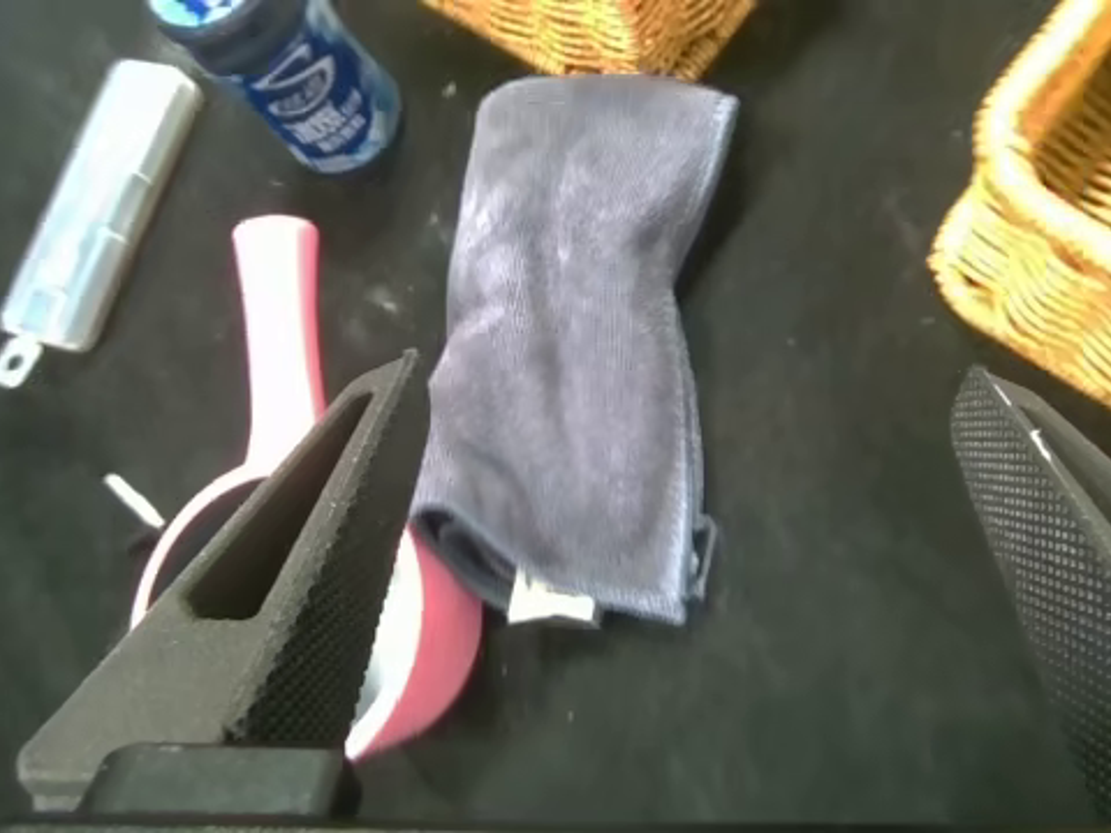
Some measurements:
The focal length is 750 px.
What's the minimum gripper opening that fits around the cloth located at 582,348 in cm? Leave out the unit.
7.9

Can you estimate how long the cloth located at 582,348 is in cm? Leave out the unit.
17.9

